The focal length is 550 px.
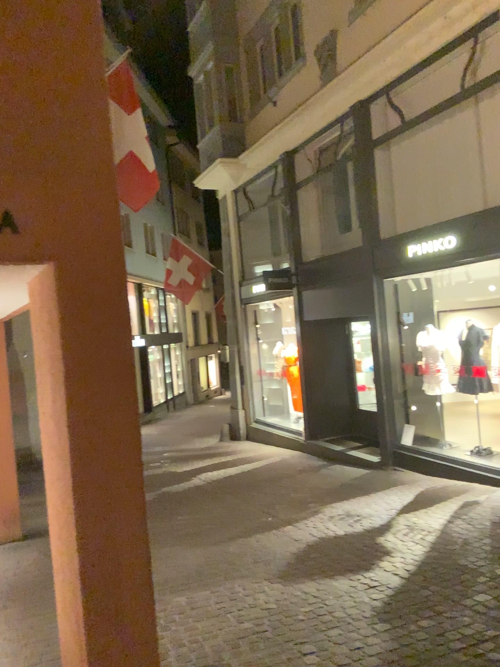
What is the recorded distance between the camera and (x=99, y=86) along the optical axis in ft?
7.59

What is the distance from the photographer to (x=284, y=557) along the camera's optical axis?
4.73m

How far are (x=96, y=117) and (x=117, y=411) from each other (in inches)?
48.1

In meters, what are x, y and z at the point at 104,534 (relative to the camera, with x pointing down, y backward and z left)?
(0.84, -2.23, 0.58)

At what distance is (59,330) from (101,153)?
2.48 feet

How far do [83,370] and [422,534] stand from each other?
3835mm

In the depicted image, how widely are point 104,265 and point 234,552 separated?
11.7ft

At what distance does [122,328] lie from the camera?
232 cm

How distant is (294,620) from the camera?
3.57 m

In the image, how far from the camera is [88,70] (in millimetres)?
2291

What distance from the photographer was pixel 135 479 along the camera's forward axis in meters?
2.31

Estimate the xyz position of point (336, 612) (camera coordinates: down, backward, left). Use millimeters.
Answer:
(1874, -3635, -571)

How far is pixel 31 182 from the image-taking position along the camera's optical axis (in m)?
2.17

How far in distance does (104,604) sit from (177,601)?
2.05 m

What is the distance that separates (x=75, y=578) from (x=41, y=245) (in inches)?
53.1

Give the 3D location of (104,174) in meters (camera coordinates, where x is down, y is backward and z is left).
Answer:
(-0.63, -2.31, 0.60)

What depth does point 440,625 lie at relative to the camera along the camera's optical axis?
11.0ft

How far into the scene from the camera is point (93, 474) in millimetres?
2223
